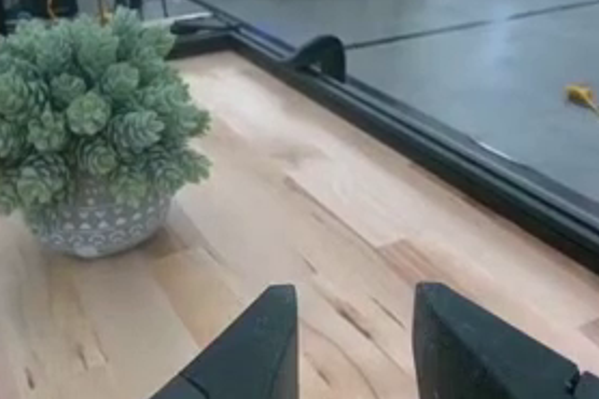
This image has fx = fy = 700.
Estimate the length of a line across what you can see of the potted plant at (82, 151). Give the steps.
Physical span ≈ 14.0 cm
Edge pixels: (20, 25), (130, 246)
Span in pixels = √((130 − 20)² + (246 − 25)²) = 247 px
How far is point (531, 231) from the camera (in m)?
0.451
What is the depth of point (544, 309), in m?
0.385
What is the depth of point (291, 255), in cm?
43.1
